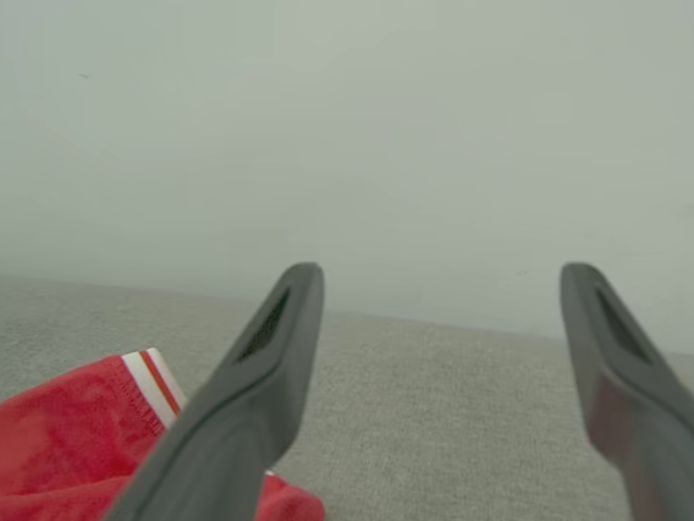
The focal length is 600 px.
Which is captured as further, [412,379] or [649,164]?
[649,164]

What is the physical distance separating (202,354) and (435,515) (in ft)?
0.680

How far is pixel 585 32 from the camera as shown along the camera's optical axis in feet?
1.696

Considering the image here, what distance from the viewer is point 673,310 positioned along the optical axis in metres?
0.585

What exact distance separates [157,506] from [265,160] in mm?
609

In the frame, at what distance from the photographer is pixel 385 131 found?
1.996 ft

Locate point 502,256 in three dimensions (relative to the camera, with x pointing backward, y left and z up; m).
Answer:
(-0.620, -0.165, 0.005)

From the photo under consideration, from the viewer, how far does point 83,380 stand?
0.958 feet

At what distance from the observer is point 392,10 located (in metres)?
0.563

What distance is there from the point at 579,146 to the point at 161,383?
0.439 meters

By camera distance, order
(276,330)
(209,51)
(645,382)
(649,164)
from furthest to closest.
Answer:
(209,51)
(649,164)
(276,330)
(645,382)

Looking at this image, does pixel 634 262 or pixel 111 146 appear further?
pixel 111 146

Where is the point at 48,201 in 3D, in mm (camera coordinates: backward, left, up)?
(-765, 357, 72)

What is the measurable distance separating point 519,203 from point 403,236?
130 mm

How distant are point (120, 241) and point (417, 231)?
364 mm

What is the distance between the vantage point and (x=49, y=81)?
702 millimetres

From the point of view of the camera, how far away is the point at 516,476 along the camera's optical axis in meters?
0.305

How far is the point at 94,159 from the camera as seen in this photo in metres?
0.723

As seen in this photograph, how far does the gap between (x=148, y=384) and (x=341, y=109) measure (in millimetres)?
392

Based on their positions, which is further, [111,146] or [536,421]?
[111,146]

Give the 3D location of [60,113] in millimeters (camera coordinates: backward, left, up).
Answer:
(-714, 322, 167)

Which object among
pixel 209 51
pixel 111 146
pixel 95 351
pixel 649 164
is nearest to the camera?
pixel 95 351

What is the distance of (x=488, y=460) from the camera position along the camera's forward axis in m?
0.315
